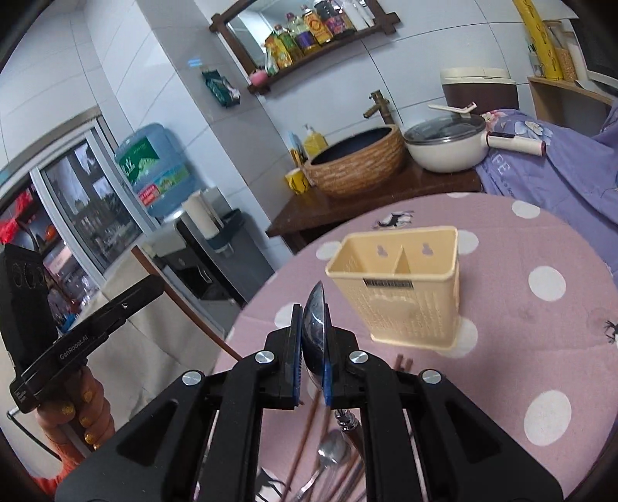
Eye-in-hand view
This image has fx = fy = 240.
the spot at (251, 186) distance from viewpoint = 920 millimetres
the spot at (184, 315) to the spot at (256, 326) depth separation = 556 millimetres
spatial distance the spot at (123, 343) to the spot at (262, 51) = 1519 millimetres
